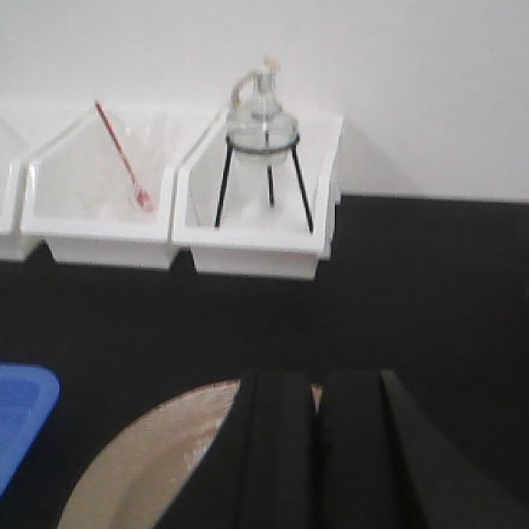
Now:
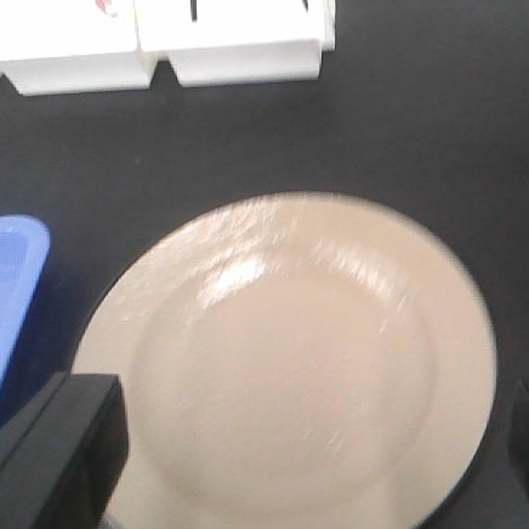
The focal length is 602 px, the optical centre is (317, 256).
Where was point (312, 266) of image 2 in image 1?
hidden
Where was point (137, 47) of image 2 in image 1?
[168, 238]
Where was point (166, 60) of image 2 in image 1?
[188, 251]
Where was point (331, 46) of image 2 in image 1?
[327, 257]
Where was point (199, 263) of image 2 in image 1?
[190, 428]
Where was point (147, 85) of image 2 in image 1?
[167, 269]
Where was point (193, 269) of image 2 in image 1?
[184, 433]
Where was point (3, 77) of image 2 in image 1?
[43, 244]
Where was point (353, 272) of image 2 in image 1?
hidden
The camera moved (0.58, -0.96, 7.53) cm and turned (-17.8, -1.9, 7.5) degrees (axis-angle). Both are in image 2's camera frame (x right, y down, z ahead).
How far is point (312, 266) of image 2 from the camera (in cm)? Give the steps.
Match in image 1: hidden, so can't triangulate
Estimated depth ≈ 37.6 cm
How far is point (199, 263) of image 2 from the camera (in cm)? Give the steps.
Match in image 1: (190, 428)
Lens distortion: small
Corrected for the turn = (190, 428) rotated by (17.8, 1.9, -7.5) degrees = (226, 250)
Parallax in x = 226 - 199 = 27 px
Pixels from centre = 226 - 317 = -91 px
Depth = (focal length * move right - pixels from centre * move ahead) / parallax = (602 * 0.58 - (-91) * 7.53) / 27 = (349.16 - (-685.23)) / 27 = 1034.39 / 27 = 38.3 cm
